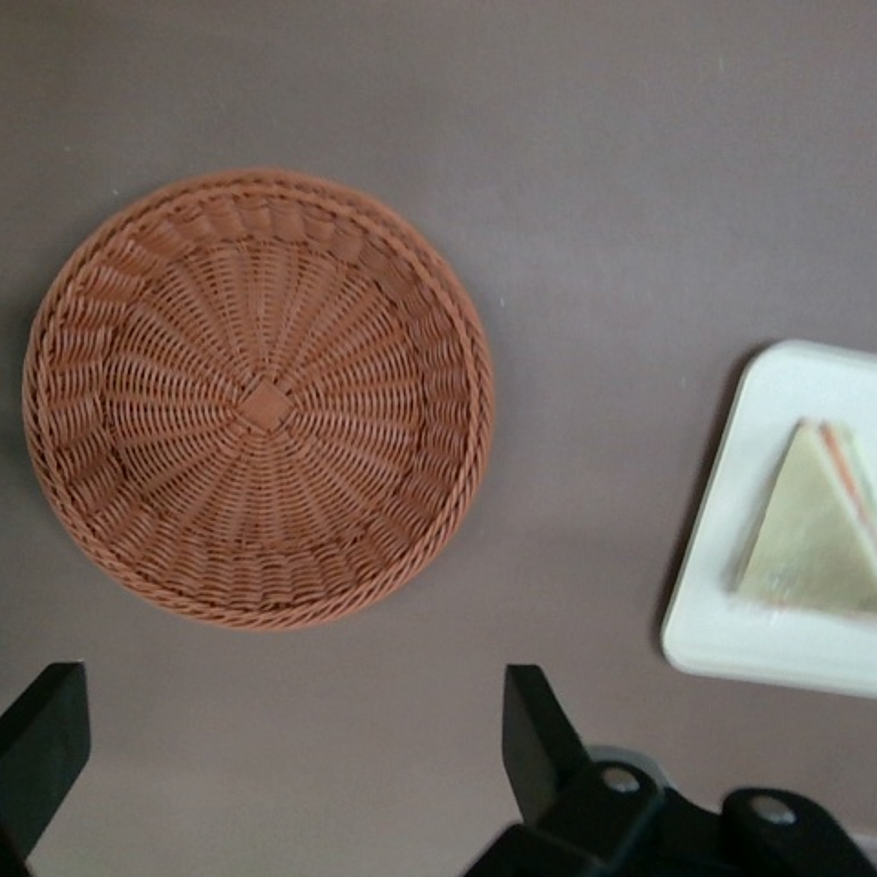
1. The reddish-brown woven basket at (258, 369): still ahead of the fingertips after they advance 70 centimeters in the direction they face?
No.
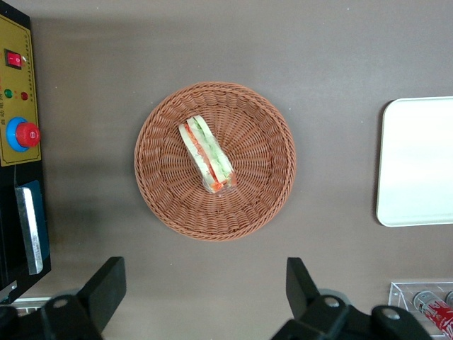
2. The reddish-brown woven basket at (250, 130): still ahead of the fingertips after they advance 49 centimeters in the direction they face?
No.
